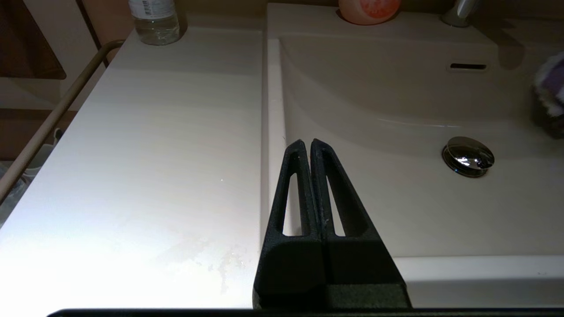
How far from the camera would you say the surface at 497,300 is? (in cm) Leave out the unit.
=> 20
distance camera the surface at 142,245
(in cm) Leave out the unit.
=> 25
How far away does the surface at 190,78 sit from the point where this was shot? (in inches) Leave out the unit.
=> 16
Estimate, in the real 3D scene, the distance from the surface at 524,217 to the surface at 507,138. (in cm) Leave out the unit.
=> 16
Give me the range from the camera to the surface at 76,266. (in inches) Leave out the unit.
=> 9
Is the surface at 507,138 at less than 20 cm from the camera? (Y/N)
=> N
